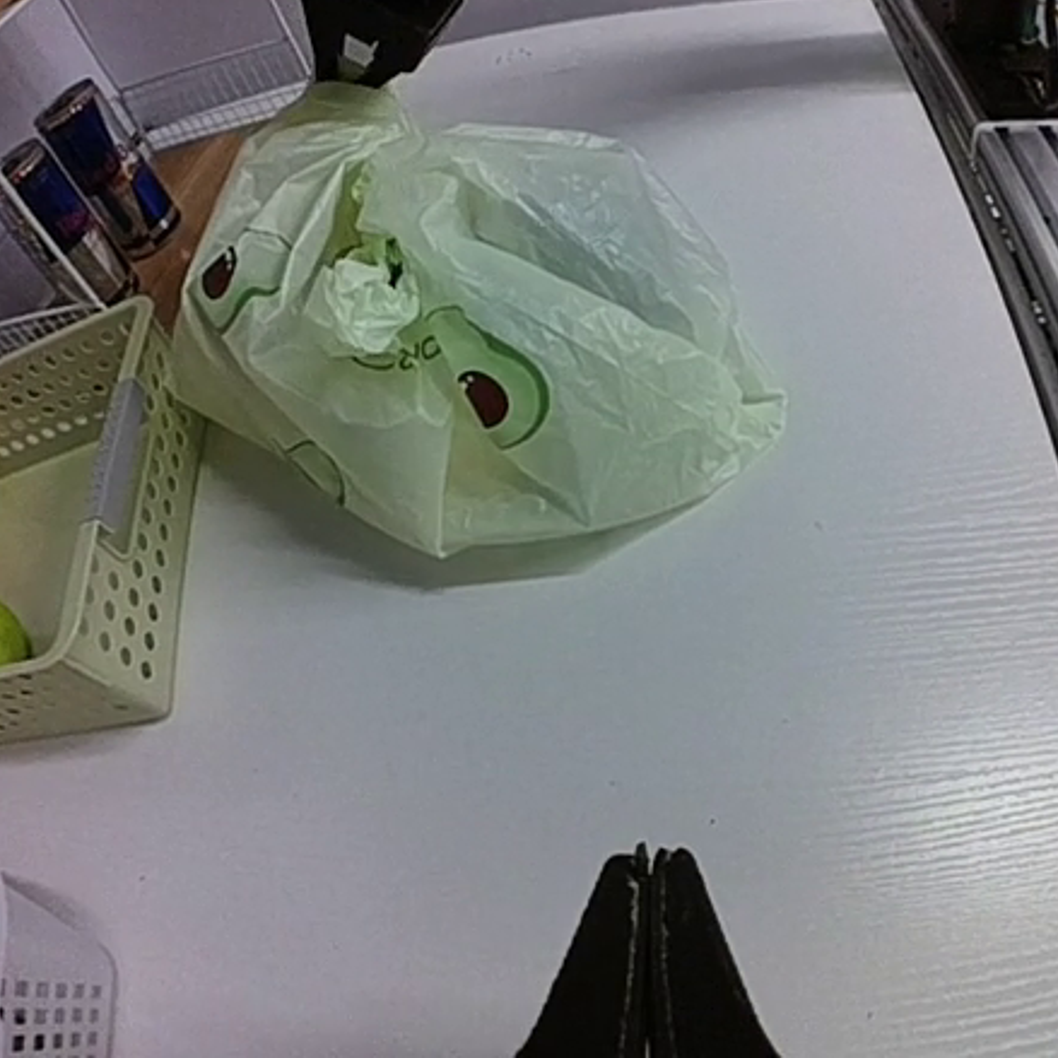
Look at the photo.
Counting pixel columns from the left edge, does the white basket at (42, 979) come before the middle column?
[A] no
[B] yes
B

If a spotlight crossed the photo starting at the left edge, would it light the white basket at (42, 979) after or before lighting the centre?
[A] after
[B] before
B

